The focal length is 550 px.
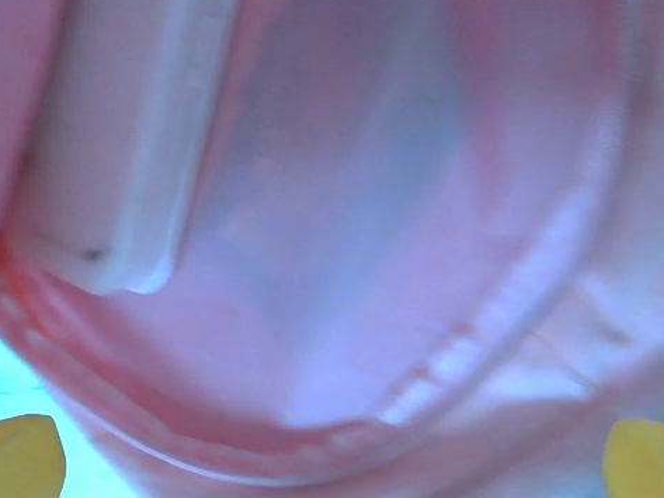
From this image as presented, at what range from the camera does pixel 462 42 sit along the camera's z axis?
0.18 meters

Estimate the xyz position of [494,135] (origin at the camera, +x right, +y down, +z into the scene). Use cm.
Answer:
(5.3, -3.7, 17.7)

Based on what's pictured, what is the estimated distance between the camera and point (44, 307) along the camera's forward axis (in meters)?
0.24

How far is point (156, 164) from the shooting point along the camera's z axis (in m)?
0.20

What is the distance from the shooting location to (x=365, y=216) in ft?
0.64

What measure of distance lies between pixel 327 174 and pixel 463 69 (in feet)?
0.19

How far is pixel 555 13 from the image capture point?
0.17 meters

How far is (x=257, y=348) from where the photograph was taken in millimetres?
216

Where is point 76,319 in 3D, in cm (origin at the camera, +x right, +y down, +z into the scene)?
(-11.0, 3.0, 23.7)

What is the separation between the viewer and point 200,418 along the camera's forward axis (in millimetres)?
221

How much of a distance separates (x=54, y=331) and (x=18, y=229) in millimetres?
46

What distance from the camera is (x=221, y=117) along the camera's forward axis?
212 millimetres

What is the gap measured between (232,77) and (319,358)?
112 mm

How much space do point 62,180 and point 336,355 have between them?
125mm

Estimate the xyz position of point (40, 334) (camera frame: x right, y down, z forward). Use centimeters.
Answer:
(-12.5, 3.7, 23.5)

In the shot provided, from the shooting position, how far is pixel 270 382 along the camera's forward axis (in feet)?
0.70
